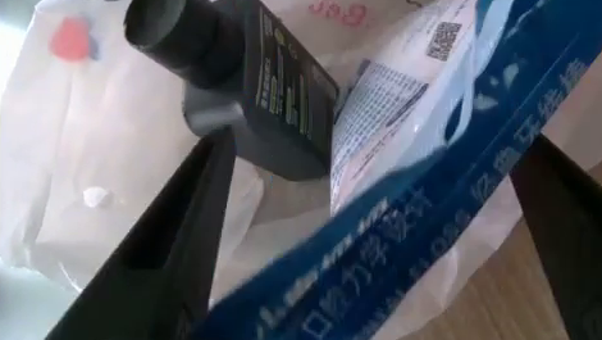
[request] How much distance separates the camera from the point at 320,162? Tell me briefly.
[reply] It's 22.1 centimetres away.
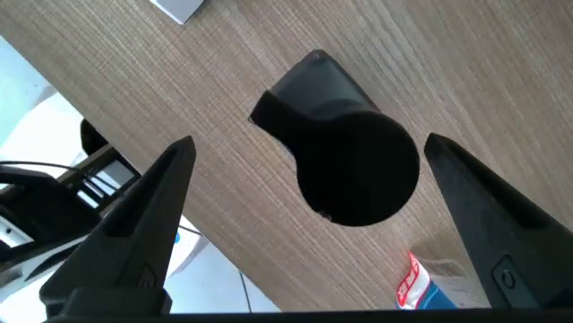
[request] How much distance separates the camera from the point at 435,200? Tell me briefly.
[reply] It's 21.8 centimetres away.
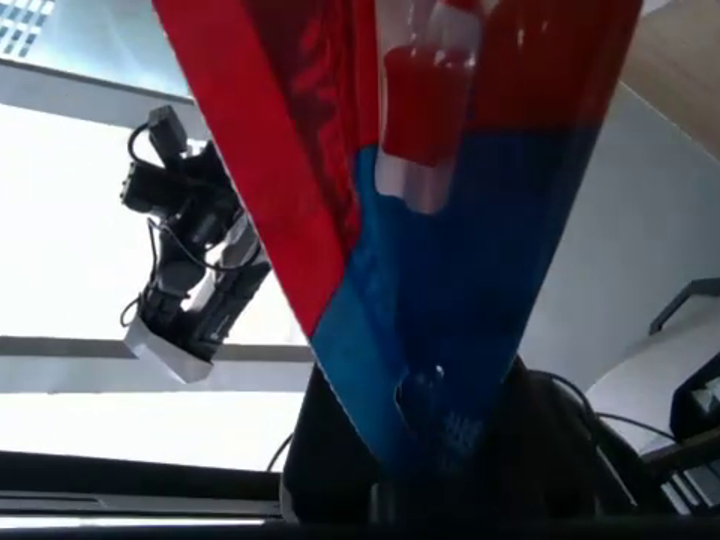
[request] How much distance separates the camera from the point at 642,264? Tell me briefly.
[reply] It's 124.5 centimetres away.
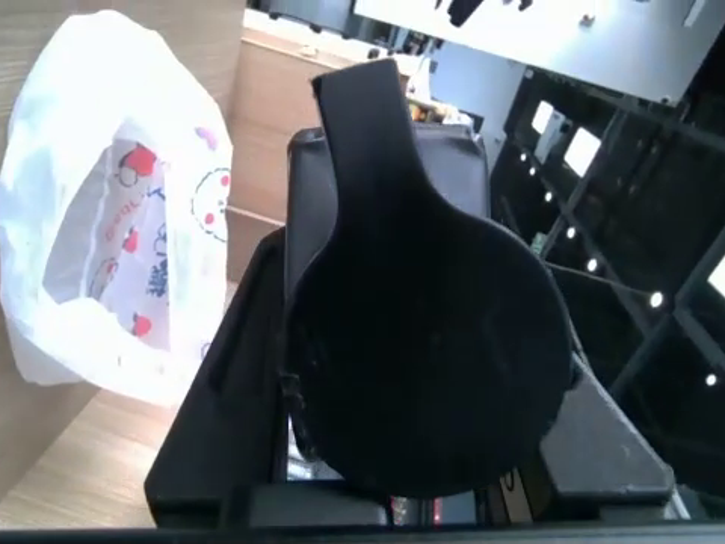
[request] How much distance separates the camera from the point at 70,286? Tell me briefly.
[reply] It's 46.7 centimetres away.
